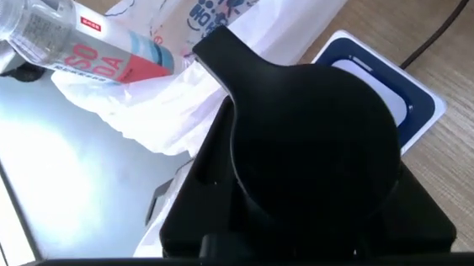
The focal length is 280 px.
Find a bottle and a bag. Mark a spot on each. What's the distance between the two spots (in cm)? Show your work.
Bottle: at (63, 37), depth ≈ 19.9 cm
Bag: at (160, 109), depth ≈ 24.1 cm
Gap across the image ≈ 7.6 cm
Depth gap = 24.1 - 19.9 = 4.2 cm
Total distance = √(gap across the image² + depth gap²) = √(7.6² + 4.2²) = 8.7 cm
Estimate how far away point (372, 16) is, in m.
0.247
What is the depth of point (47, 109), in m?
1.764
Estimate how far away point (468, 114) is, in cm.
21.0
